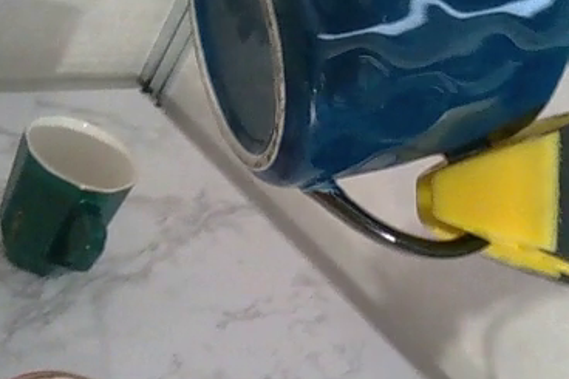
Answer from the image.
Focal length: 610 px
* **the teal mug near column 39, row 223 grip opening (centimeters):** 7.8
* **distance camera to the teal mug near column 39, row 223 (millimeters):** 445
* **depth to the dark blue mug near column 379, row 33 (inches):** 5.6
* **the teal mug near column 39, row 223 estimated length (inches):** 4.9
